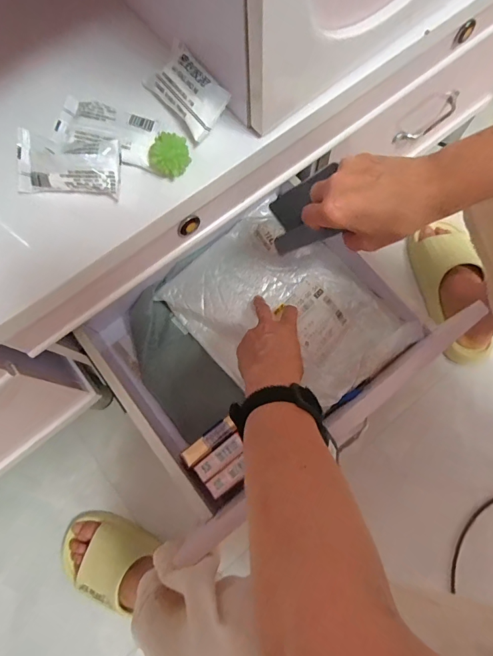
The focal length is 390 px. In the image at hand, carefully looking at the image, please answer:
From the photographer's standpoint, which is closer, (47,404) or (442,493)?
(442,493)

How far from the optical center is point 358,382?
1.589 feet

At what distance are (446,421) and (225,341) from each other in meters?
0.388

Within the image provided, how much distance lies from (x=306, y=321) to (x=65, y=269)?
287mm

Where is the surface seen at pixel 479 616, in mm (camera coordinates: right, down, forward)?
(190, 236, 318)

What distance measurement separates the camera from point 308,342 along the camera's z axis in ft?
1.654

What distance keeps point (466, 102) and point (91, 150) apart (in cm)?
96.6

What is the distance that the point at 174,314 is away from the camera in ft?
1.809

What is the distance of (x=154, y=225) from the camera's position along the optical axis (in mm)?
351

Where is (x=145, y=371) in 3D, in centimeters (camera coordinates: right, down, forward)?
(-13.7, 5.9, 52.9)

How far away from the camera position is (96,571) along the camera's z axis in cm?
53.7

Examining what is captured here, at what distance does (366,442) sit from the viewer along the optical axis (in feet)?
2.009

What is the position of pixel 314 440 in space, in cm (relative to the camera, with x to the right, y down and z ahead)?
(4.5, 7.5, 26.0)

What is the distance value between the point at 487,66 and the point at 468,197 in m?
0.858

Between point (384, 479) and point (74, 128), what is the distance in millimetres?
594

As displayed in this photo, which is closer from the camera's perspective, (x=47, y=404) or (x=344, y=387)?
(x=344, y=387)

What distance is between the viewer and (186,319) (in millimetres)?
549

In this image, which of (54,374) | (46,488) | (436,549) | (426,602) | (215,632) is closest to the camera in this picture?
(215,632)

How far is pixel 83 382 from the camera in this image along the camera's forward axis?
0.555 metres

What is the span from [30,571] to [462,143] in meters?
0.772

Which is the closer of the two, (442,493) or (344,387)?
(344,387)

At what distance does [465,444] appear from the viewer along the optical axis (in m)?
0.612

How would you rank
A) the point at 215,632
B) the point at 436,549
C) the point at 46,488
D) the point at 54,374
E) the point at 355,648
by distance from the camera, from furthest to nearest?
the point at 46,488, the point at 436,549, the point at 54,374, the point at 215,632, the point at 355,648
